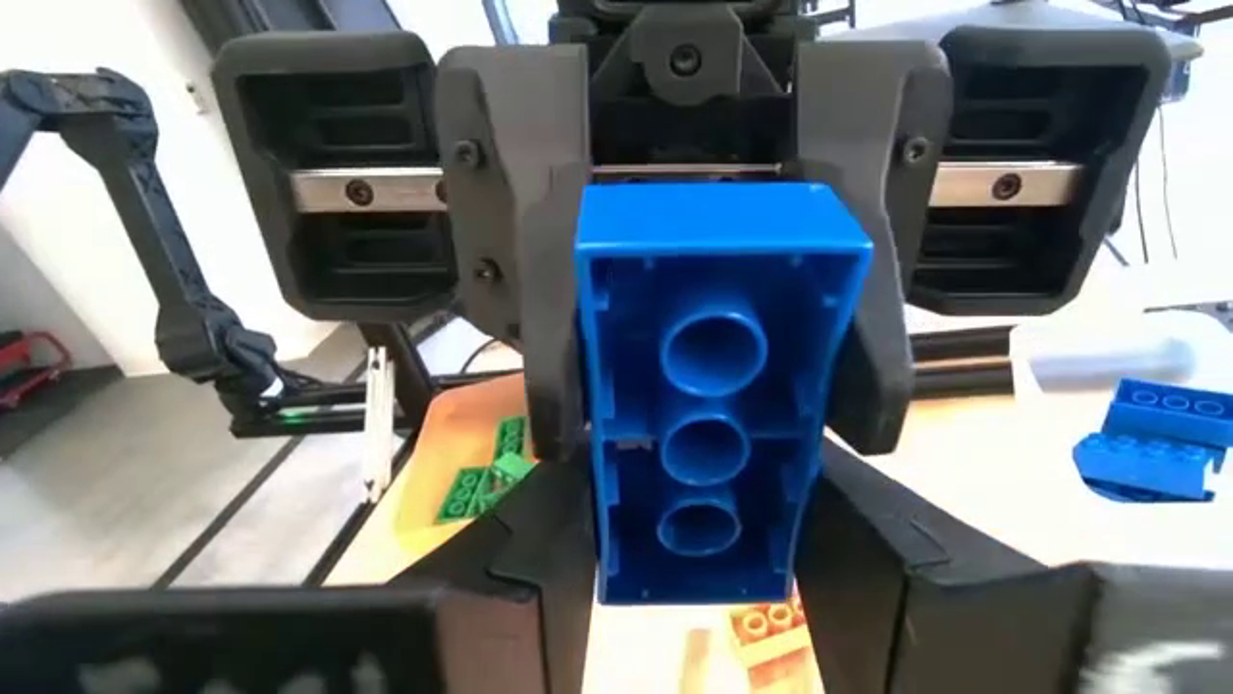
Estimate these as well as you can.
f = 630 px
Looking at the picture, what's the actual width of the blue block at pixel (x=721, y=263), in millimeters?
~30mm
